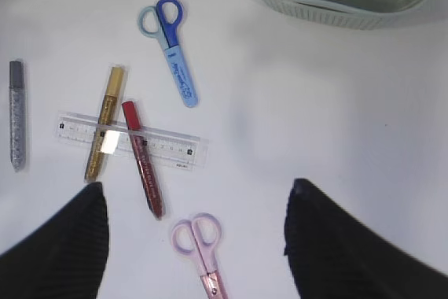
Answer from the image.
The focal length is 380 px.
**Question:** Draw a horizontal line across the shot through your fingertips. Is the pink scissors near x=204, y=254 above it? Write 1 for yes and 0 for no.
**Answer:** 0.

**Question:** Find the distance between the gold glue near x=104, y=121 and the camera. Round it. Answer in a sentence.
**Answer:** The gold glue near x=104, y=121 lies at roughly 42 centimetres from the camera.

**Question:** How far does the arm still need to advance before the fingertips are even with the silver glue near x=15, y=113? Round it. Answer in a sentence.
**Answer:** Measured along the approach axis, the fingertips are short of the silver glue near x=15, y=113 by 32 centimetres.

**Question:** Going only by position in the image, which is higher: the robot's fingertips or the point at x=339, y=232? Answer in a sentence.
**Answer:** The robot's fingertips are higher in the image.

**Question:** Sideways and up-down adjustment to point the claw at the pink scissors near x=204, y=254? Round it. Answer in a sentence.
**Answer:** To aim the arm at the pink scissors near x=204, y=254, jog it 1 centimetre right and 22 centimetres down.

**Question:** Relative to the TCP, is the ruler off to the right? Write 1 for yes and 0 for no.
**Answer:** 0

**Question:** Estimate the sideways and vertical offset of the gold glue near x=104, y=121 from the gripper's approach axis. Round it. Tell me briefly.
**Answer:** Shift 9 centimetres left and 11 centimetres down.

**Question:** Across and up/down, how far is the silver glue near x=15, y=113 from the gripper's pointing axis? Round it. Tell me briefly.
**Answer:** Shift 20 centimetres left and 12 centimetres down.

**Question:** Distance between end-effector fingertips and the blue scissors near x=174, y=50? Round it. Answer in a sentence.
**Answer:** The blue scissors near x=174, y=50 lie roughly 31 centimetres from the fingertips.

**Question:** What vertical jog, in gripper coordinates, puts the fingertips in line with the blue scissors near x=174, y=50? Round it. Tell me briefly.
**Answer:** It's 4 centimetres down.

